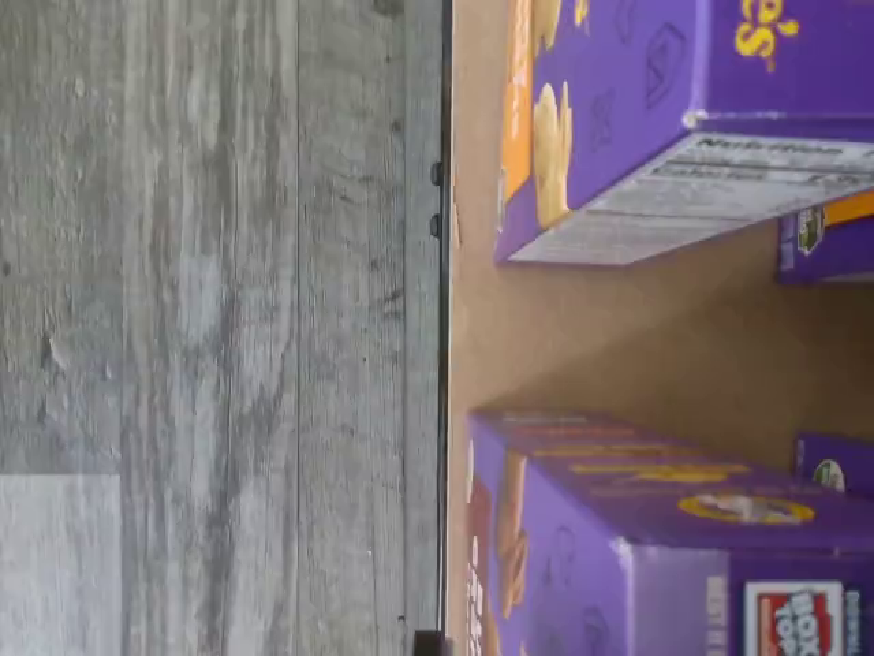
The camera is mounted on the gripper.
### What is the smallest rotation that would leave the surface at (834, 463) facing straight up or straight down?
85°

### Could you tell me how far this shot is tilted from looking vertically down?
1°

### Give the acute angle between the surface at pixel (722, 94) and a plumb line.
85°

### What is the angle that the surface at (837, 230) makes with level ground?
88°

